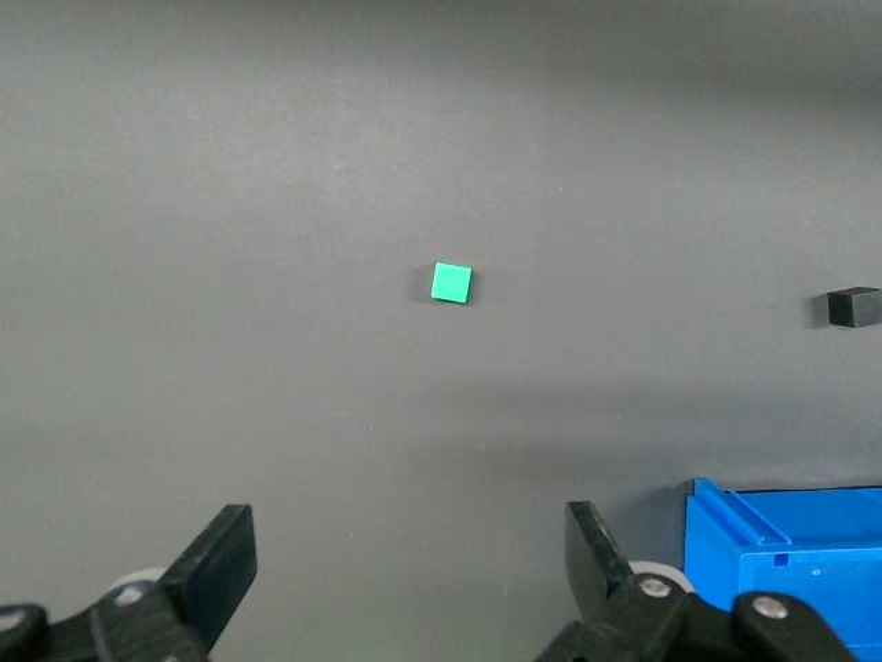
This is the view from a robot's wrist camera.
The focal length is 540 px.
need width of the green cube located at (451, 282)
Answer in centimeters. roughly 3.6 centimeters
